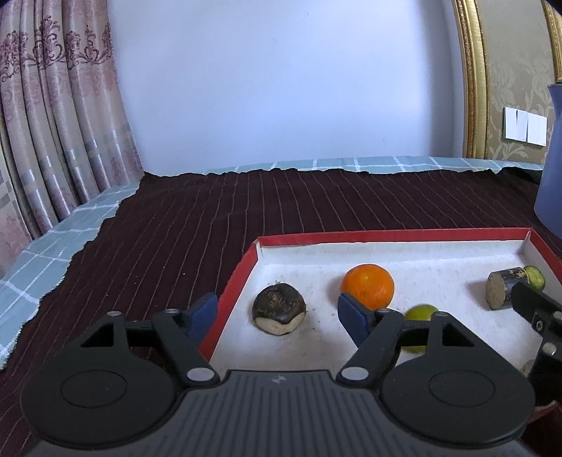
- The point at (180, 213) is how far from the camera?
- 420 mm
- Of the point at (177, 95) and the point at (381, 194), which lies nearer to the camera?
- The point at (381, 194)
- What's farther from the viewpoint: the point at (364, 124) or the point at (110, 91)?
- The point at (110, 91)
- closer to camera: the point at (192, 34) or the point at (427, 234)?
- The point at (427, 234)
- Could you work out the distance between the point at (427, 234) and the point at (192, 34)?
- 926 mm
